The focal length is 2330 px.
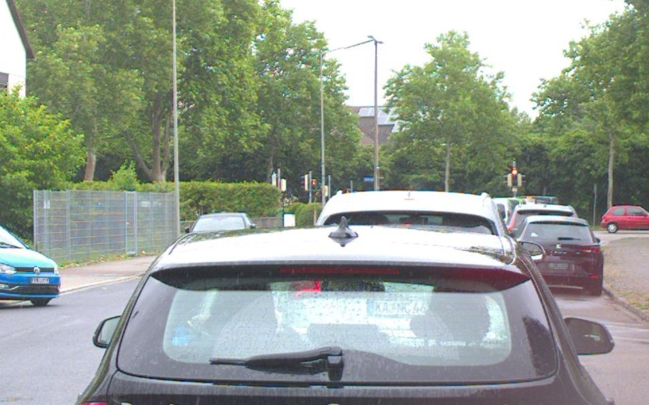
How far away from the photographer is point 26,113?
58997 millimetres

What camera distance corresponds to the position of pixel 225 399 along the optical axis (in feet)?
20.7

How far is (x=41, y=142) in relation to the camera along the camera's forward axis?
193 feet

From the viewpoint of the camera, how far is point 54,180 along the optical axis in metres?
58.7

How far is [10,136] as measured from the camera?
57.8 metres

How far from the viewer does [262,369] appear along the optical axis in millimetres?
7106

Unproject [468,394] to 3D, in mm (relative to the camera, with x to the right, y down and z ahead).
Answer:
(386, 514, 6272)

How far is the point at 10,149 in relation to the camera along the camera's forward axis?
57.8 meters

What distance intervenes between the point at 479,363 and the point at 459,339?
28cm

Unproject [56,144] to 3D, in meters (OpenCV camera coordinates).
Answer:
(-6.80, -1.46, 59.10)

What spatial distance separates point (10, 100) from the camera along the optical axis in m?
60.8

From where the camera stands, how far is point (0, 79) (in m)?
69.3

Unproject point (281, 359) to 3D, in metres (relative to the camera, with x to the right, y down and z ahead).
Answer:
(-0.15, 0.54, 8.12)
